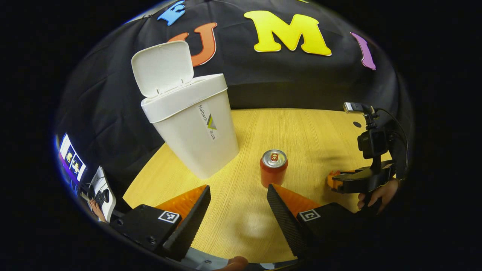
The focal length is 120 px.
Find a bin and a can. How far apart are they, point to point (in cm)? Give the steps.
Bin: pixel (192, 124), depth ≈ 23.8 cm
Can: pixel (273, 167), depth ≈ 23.0 cm
Gap across the image ≈ 19.6 cm
Depth gap = 23.8 - 23.0 = 0.8 cm
Distance = √(gap across the image² + depth gap²) = √(19.6² + 0.8²) = 19.6 cm
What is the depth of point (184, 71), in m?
0.31
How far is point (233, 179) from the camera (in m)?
0.34
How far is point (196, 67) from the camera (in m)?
0.47
